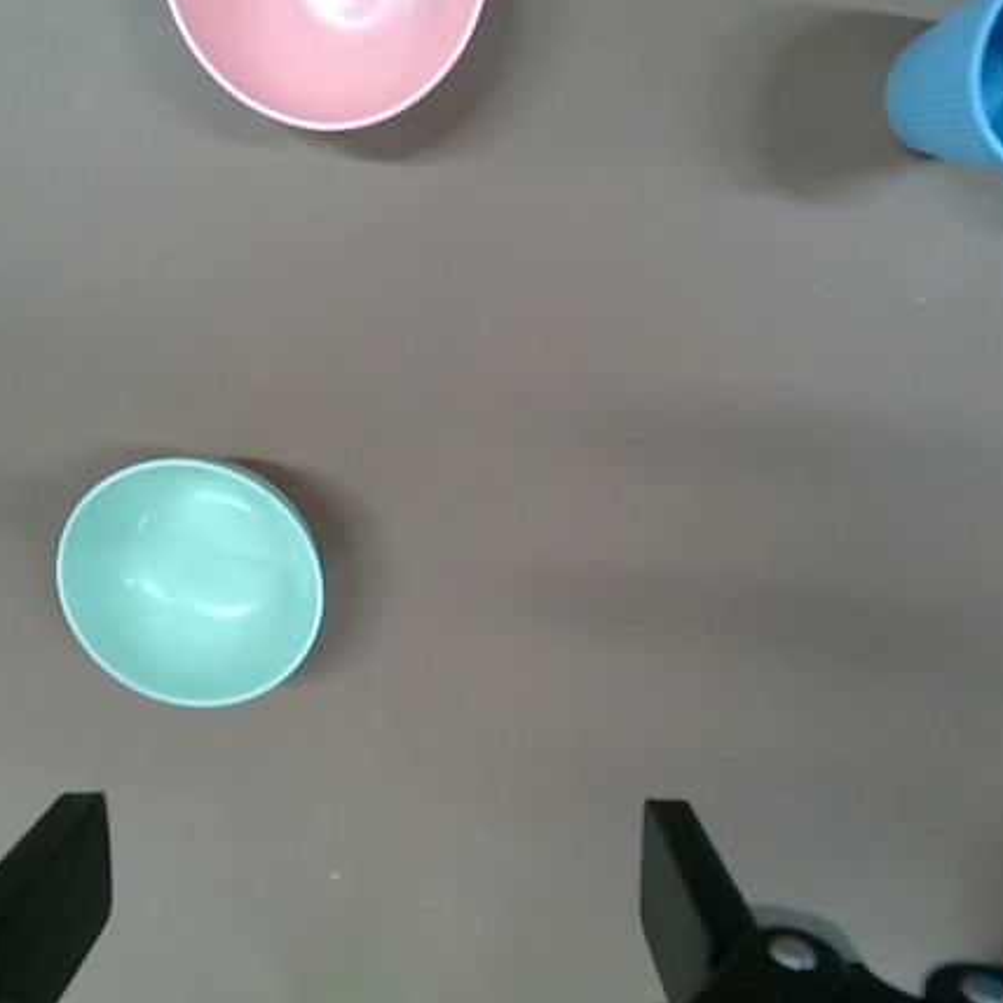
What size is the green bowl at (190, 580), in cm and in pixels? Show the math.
Actual size: about 13.3 cm
Opposite edges: (57, 583), (322, 583)
Size in the image = 322 - 57 = 265 px
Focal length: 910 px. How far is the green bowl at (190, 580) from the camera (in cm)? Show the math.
Depth = focal length * actual size / size in the image = 910 * 13.3 / 265 = 45.7 cm
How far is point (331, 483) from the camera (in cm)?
49.1
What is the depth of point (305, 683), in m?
0.529
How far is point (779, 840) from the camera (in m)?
0.549
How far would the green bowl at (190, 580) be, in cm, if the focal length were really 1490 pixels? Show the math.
Depth = focal length * actual size / size in the image = 1490 * 13.3 / 265 = 74.8 cm
